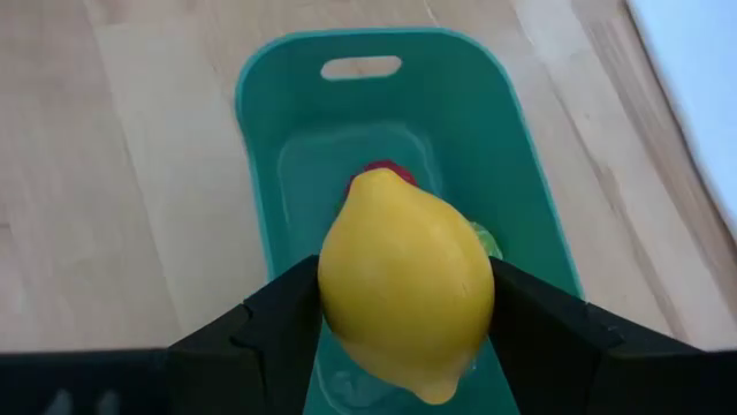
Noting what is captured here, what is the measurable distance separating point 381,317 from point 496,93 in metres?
0.11

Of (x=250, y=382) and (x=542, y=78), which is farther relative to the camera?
(x=542, y=78)

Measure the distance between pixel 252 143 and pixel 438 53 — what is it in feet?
0.27

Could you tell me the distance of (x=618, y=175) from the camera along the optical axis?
223 mm

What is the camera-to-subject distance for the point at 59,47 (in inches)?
6.61

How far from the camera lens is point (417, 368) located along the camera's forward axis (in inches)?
3.27

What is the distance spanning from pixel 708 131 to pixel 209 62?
0.31 m

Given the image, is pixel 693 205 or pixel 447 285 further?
pixel 693 205

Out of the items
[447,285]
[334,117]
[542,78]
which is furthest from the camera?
[542,78]

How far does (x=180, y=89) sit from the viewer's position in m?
0.18

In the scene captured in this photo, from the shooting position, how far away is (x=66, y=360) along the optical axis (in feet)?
0.11

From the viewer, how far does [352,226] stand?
85 millimetres

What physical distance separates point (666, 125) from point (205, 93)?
0.925 feet

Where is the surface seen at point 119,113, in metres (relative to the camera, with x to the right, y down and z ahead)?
(-0.114, -0.044, 0.167)

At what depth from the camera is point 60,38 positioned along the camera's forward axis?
16.9 cm

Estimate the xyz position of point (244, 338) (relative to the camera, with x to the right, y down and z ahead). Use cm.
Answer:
(-2.1, 2.1, 6.1)

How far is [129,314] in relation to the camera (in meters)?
0.15
